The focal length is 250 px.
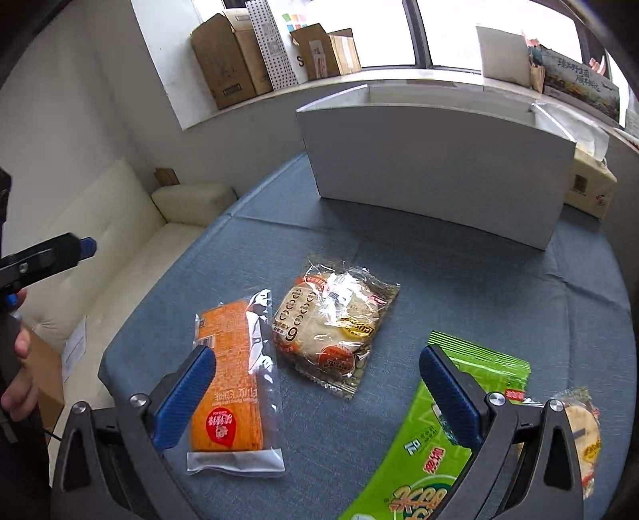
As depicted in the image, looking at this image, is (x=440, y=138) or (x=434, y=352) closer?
(x=434, y=352)

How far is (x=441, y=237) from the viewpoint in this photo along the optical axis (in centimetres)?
21.6

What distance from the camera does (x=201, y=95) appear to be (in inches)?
26.81

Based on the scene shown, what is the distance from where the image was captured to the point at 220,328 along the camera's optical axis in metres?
0.191

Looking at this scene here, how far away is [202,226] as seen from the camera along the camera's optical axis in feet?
3.033

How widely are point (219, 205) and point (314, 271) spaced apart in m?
0.712

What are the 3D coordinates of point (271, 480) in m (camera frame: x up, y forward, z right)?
(-0.130, 0.116, -0.028)

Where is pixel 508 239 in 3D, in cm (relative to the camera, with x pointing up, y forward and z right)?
(3.9, 19.1, 19.7)

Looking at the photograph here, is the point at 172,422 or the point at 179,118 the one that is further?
the point at 179,118

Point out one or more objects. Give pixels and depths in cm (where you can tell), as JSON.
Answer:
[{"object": "small cracker pack", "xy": [587, 436]}, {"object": "green seaweed bag", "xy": [439, 432], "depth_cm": 10.2}, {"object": "orange packet", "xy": [229, 388], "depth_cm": 15.2}, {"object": "round bun pack", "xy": [331, 322], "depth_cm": 16.5}, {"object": "white box", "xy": [435, 176], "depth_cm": 20.0}, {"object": "tissue box", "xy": [591, 188]}]

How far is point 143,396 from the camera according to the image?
6.3 centimetres

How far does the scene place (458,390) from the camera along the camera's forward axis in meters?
0.071

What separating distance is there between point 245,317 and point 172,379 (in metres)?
0.119

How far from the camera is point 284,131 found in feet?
1.724

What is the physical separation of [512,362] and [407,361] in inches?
2.91

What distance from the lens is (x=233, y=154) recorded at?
0.673m

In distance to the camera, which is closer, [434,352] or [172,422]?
[172,422]

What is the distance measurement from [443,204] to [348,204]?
0.115m
